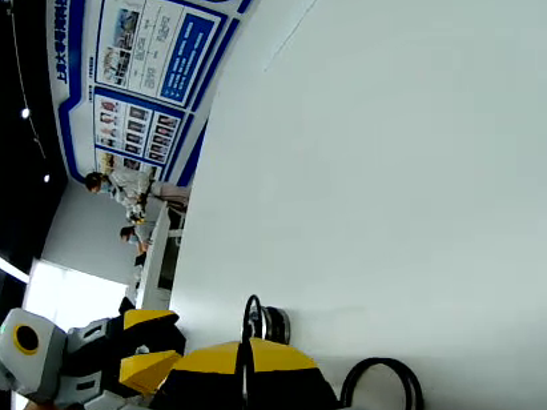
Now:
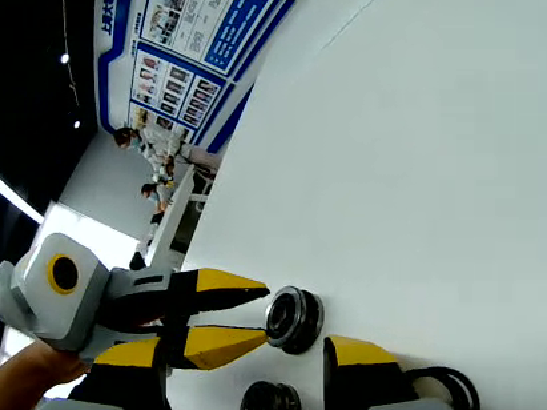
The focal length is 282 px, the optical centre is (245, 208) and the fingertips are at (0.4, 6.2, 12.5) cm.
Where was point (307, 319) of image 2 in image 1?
[274, 331]
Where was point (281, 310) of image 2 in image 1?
[250, 328]
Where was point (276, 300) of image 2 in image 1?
[246, 319]
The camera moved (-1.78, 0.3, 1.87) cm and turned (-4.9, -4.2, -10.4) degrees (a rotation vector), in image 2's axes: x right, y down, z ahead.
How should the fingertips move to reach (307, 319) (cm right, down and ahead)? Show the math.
In image 1: (274, 331)
Lens distortion: too large to triangulate
Estimated depth ≈ 15.0 cm
Right of the camera ≈ 3.6 cm
Down from the camera ≈ 6.4 cm
Offset = (right, down, depth) - fingertips = (3.6, 6.4, 15.0) - (0.4, 6.2, 12.5) = (3.2, 0.2, 2.5) cm
Between the fingers? no
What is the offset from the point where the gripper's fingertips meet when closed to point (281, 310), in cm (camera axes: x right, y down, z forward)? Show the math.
In image 1: (250, 328)
Lens distortion: too large to triangulate
Estimated depth ≈ 16.7 cm
Right of the camera ≈ 2.3 cm
Down from the camera ≈ 6.4 cm
Offset = (right, down, depth) - fingertips = (2.3, 6.4, 16.7) - (0.4, 6.2, 12.5) = (1.9, 0.2, 4.2) cm
Between the fingers? no
